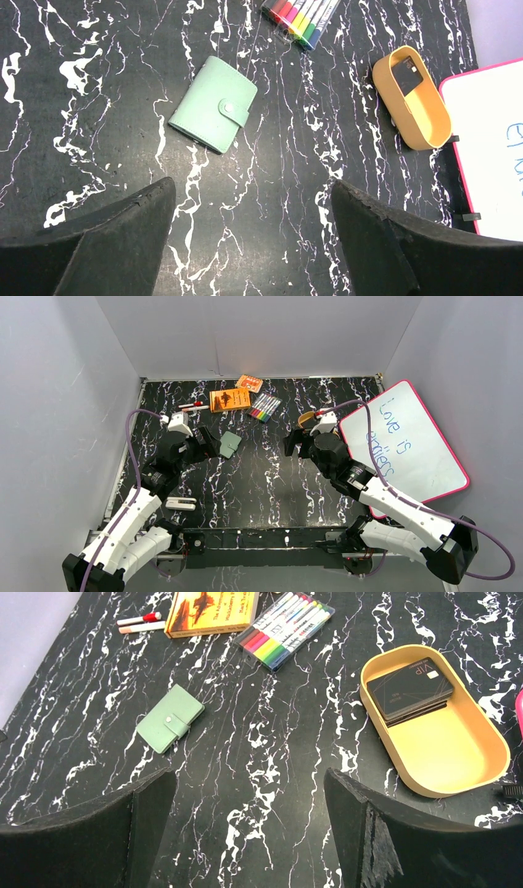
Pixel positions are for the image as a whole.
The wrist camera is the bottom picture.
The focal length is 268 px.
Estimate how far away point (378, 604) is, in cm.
42.8
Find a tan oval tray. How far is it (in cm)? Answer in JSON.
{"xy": [456, 746], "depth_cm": 31.8}
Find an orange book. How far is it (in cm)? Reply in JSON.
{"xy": [211, 610], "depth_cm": 50.1}
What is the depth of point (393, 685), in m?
0.341
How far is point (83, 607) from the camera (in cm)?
65.5
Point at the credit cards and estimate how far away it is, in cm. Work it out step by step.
Pixel: (409, 689)
Endpoints: (376, 706), (446, 676)
Size in the image = √((446 - 376)² + (706 - 676)²) = 76 px
Physical size ≈ 9.0 cm
Distance from the camera = focal length × physical size / size in the image = 268 × 9.0 / 76 = 31.7 cm
